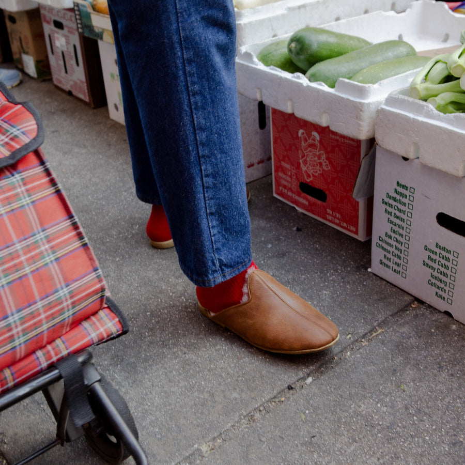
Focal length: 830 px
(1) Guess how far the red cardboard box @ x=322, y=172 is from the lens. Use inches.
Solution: Roughly 72.4 in from the viewpoint.
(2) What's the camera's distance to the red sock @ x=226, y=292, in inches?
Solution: It's about 61.3 in away.
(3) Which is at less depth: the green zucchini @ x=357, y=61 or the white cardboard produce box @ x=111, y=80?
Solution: The green zucchini is closer to the camera.
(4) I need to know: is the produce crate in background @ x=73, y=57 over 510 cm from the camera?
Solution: no
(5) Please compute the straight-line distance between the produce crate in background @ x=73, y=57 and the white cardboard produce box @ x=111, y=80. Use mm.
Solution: roughly 286 mm
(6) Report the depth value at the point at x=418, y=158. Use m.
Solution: The camera is 1.540 m from the point at x=418, y=158.
